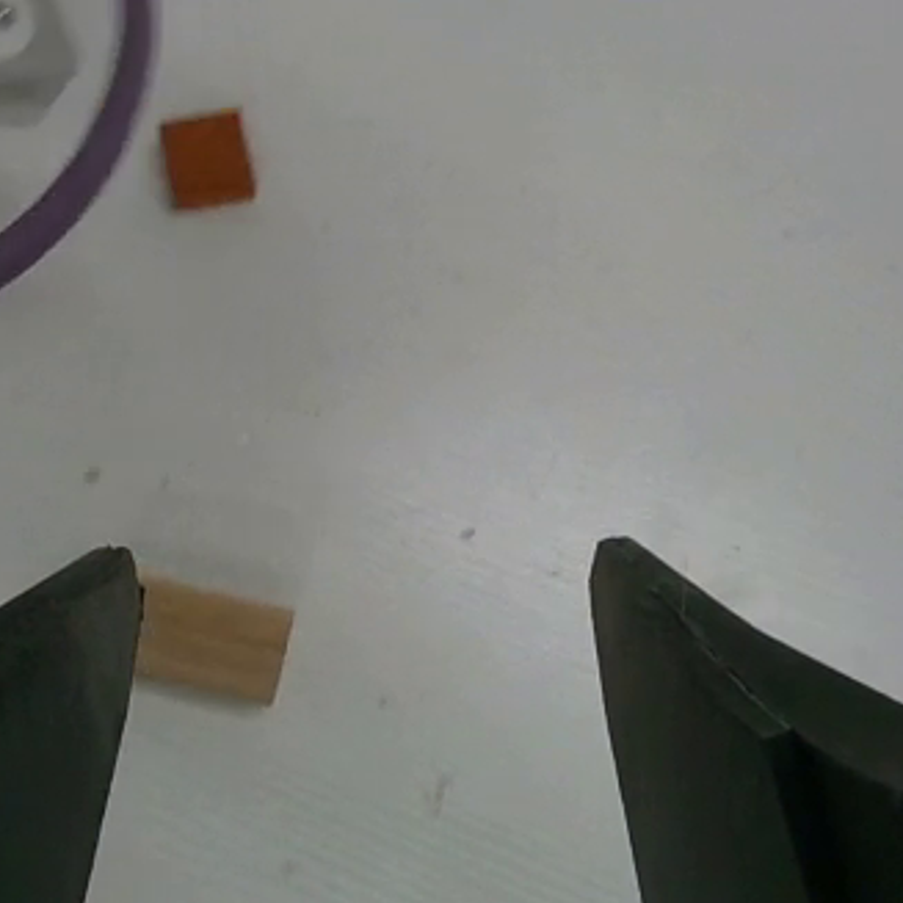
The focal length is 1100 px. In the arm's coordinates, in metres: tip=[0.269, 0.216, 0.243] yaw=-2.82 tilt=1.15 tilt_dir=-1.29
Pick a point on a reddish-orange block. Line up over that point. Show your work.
Reddish-orange block: pixel (211, 169)
Spot straight below the gripper: (323, 666)
Offset right in the image ≈ -0.041 m
Offset up in the image ≈ 0.170 m
Image right, in the arm's axes = (cos(yaw), sin(yaw)) = (cos(-2.82), sin(-2.82)) = (-0.949, -0.316)
Image up, in the arm's axes = (-sin(yaw), cos(yaw)) = (0.316, -0.949)
Move = offset right × image right + offset up × image up = -0.041 × (-0.949, -0.316) + 0.170 × (0.316, -0.949) = (0.093, -0.148) m
Target = tip + move = (0.269, 0.216) + (0.093, -0.148) = (0.362, 0.068) m
Distance to move = √(0.093² + (-0.148)²) = 0.175 m
Lined up already (within 0.02 m)? 0.175 ≥ 0.02, so no
